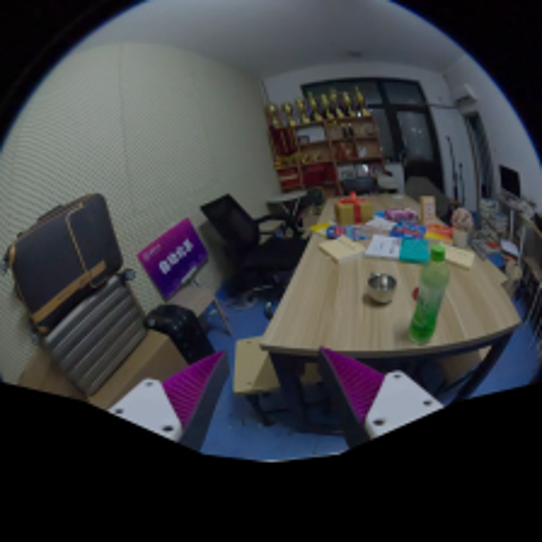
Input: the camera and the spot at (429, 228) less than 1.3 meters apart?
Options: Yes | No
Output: Yes
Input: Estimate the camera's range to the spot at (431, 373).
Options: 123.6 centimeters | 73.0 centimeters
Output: 73.0 centimeters
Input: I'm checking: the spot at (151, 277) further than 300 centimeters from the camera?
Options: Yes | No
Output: No
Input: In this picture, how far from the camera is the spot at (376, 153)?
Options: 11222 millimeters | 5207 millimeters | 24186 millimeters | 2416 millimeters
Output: 2416 millimeters
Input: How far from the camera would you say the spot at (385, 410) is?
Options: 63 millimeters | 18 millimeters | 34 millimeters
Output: 63 millimeters
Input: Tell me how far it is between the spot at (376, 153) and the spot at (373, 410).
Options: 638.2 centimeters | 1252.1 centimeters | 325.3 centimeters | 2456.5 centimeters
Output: 325.3 centimeters
